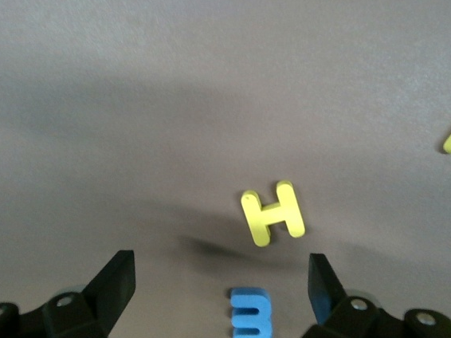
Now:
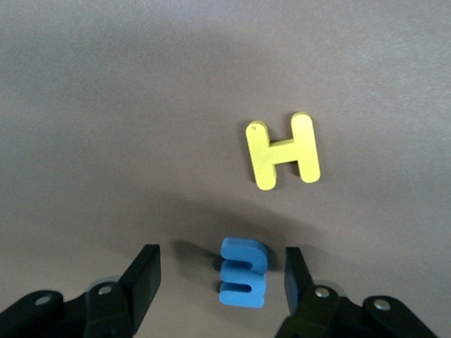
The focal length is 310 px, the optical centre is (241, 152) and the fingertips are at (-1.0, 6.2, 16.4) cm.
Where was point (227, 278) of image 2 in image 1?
[238, 324]
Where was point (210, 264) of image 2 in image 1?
[222, 312]
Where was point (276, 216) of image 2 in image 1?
[274, 266]
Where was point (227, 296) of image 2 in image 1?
out of view
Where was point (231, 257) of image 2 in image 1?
[240, 305]
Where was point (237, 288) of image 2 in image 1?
[248, 332]
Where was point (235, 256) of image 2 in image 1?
[243, 304]
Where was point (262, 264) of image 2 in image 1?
[267, 309]
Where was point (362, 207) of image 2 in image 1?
[343, 252]
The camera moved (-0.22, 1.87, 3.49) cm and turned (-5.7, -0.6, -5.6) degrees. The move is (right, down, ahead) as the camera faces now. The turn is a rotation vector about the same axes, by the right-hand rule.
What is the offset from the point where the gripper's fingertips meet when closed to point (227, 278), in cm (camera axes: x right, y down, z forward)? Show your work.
In image 1: (238, 324)
Lens distortion: small
Without the rotation = (238, 324) rotated by (5.7, 0.6, 5.6) degrees = (227, 285)
Parallax in y = 285 - 278 = 7 px, too small to triangulate
Depth by eye ~ 15.4 cm
Right of the camera = (x - centre x) * depth / focal length = (227 - 241) * 15.4 / 310 = -0.7 cm
Down from the camera = (y - centre y) * depth / focal length = (278 - 152) * 15.4 / 310 = 6.3 cm
Offset = (right, down, depth) - fingertips = (-0.7, 6.3, 15.4) - (-1.0, 6.2, 16.4) = (0.3, 0.1, -1.0) cm
Between the fingers? yes
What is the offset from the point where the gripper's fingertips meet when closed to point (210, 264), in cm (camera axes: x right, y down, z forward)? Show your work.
In image 1: (222, 312)
Lens distortion: small
Without the rotation = (222, 312) rotated by (5.7, 0.6, 5.6) degrees = (213, 272)
Parallax in y = 272 - 264 = 8 px, too small to triangulate
Depth by eye ~ 16.3 cm
Right of the camera = (x - centre x) * depth / focal length = (210 - 241) * 16.3 / 310 = -1.6 cm
Down from the camera = (y - centre y) * depth / focal length = (264 - 152) * 16.3 / 310 = 5.9 cm
Offset = (right, down, depth) - fingertips = (-1.6, 5.9, 16.3) - (-1.0, 6.2, 16.4) = (-0.6, -0.3, -0.1) cm
Between the fingers? yes
